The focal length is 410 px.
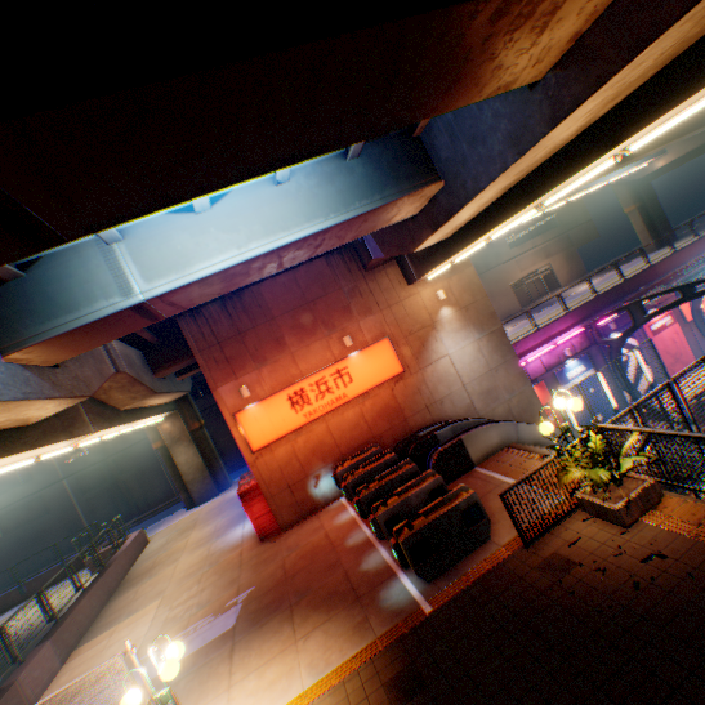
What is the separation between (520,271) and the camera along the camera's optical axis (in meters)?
48.0

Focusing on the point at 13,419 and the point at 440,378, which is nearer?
the point at 13,419

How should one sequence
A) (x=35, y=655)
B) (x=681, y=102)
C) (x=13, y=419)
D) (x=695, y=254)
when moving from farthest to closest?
1. (x=695, y=254)
2. (x=35, y=655)
3. (x=13, y=419)
4. (x=681, y=102)

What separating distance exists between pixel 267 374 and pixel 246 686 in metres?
9.55

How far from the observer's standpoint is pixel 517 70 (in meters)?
5.81

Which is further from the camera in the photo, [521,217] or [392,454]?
[392,454]

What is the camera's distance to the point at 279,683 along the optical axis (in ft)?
26.4

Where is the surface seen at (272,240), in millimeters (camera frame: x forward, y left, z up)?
(8729, 1684, 2401)

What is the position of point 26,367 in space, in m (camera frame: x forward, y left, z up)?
(8.12, 6.24, -0.27)

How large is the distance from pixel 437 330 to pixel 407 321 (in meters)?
1.40

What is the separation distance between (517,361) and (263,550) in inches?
509

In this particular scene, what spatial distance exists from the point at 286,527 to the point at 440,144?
45.1ft

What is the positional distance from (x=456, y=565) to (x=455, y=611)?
1272 millimetres

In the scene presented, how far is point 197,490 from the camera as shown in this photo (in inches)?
1083

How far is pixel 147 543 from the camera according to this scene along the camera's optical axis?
78.8 feet

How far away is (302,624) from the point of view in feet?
31.1

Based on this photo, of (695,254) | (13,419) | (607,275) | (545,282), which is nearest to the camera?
(13,419)

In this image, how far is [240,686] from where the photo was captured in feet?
28.0

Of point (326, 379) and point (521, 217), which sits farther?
point (326, 379)

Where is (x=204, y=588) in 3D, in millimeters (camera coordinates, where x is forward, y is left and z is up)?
(14147, 4888, -7782)

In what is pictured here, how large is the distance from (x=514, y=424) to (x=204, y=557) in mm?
13251

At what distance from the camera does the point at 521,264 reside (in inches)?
1895

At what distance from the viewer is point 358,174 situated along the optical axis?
9.28m
